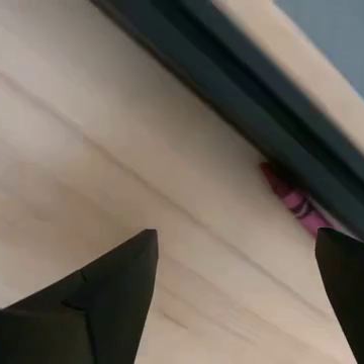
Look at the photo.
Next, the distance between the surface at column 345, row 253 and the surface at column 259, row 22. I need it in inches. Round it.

About 3 inches.

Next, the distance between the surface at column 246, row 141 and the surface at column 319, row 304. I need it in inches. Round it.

About 3 inches.

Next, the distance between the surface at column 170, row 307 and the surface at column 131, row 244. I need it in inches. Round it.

About 2 inches.

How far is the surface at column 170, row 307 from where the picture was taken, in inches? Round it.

About 5 inches.

